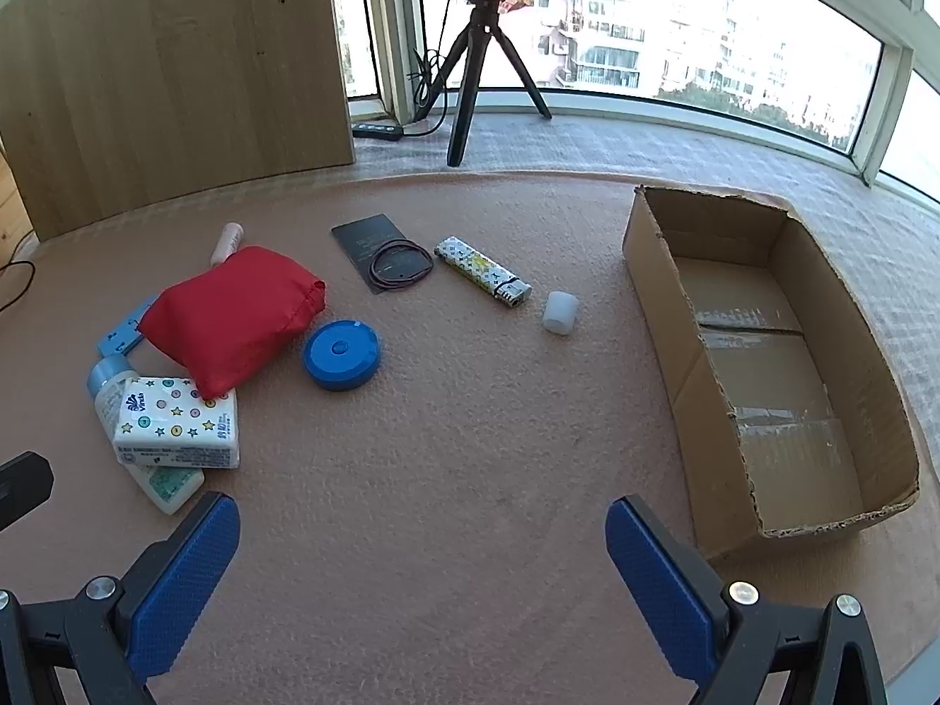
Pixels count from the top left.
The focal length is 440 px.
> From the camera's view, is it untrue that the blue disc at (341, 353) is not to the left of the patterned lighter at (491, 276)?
yes
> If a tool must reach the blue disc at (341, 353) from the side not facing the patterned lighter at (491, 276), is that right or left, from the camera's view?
left
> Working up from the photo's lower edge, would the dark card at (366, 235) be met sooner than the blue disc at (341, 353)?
no
